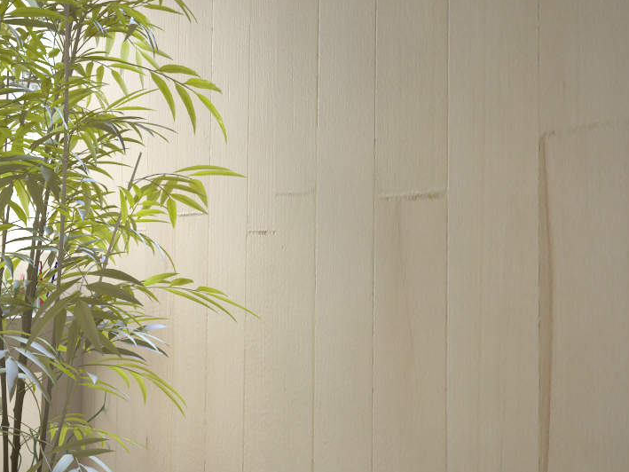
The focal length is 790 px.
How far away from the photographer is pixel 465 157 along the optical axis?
4.16ft

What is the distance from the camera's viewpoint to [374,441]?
1.43m

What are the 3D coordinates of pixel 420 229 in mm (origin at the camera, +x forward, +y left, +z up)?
(1349, -181, 12)

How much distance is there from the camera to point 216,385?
74.7 inches

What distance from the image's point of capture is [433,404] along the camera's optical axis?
1315mm

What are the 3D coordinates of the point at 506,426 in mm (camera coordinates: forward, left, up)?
(1192, -289, -287)

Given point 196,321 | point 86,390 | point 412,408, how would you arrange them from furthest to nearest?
point 86,390 > point 196,321 > point 412,408

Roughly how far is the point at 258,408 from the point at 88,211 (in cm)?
58

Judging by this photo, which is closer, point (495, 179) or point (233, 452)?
point (495, 179)

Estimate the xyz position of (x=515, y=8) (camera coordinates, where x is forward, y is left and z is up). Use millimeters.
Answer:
(1192, -308, 348)

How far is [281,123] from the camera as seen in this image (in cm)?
170

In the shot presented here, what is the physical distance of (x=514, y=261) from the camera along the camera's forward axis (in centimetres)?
119

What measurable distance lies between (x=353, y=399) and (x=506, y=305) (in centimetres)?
41

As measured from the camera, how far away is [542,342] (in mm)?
1142

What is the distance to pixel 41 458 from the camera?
143 centimetres

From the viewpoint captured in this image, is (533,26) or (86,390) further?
(86,390)

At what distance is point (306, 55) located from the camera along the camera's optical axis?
1631mm

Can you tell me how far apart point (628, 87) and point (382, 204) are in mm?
507

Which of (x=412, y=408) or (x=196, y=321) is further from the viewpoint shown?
(x=196, y=321)

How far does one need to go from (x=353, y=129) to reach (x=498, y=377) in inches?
21.8

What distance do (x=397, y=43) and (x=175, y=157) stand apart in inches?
34.9

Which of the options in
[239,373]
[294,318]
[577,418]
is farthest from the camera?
[239,373]

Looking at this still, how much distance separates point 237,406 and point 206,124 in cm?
70
